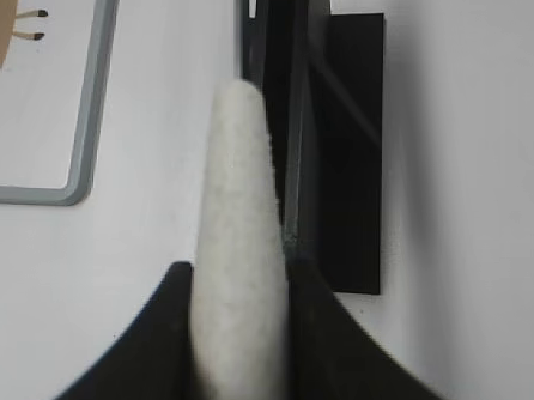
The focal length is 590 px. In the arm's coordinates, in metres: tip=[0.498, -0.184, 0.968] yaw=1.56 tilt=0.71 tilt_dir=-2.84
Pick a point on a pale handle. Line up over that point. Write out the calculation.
Pale handle: pixel (241, 267)
Spot straight below the gripper: (243, 308)
Gap right in the image ≈ 0.006 m
Gap up in the image ≈ 0.006 m
Image right, in the arm's axes = (cos(yaw), sin(yaw)) = (cos(1.56), sin(1.56)) = (0.011, 1.000)
Image up, in the arm's axes = (-sin(yaw), cos(yaw)) = (-1.000, 0.011)
Move = gap right × image right + gap up × image up = 0.006 × (0.011, 1.000) + 0.006 × (-1.000, 0.011) = (-0.006, 0.006) m
Target = tip + move = (0.498, -0.184) + (-0.006, 0.006) = (0.492, -0.178) m
Distance to move = √((-0.006)² + 0.006²) = 0.008 m
Lined up already (within 0.02 m)? 0.008 < 0.02, so yes
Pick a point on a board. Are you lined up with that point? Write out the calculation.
Board: pixel (44, 101)
Spot straight below the gripper: (243, 308)
Gap right in the image ≈ -0.166 m
Gap up in the image ≈ 0.131 m
Image right, in the arm's axes = (cos(yaw), sin(yaw)) = (cos(1.56), sin(1.56)) = (0.011, 1.000)
Image up, in the arm's axes = (-sin(yaw), cos(yaw)) = (-1.000, 0.011)
Move = gap right × image right + gap up × image up = -0.166 × (0.011, 1.000) + 0.131 × (-1.000, 0.011) = (-0.133, -0.165) m
Target = tip + move = (0.498, -0.184) + (-0.133, -0.165) = (0.365, -0.349) m
Distance to move = √((-0.133)² + (-0.165)²) = 0.212 m
Lined up (within 0.02 m)? 0.212 ≥ 0.02, so no
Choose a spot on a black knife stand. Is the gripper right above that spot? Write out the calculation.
Black knife stand: pixel (311, 101)
Spot straight below the gripper: (243, 308)
Gap right in the image ≈ 0.005 m
Gap up in the image ≈ 0.080 m
Image right, in the arm's axes = (cos(yaw), sin(yaw)) = (cos(1.56), sin(1.56)) = (0.011, 1.000)
Image up, in the arm's axes = (-sin(yaw), cos(yaw)) = (-1.000, 0.011)
Move = gap right × image right + gap up × image up = 0.005 × (0.011, 1.000) + 0.080 × (-1.000, 0.011) = (-0.080, 0.006) m
Target = tip + move = (0.498, -0.184) + (-0.080, 0.006) = (0.418, -0.178) m
Distance to move = √((-0.080)² + 0.006²) = 0.080 m
Lined up (within 0.02 m)? 0.080 ≥ 0.02, so no
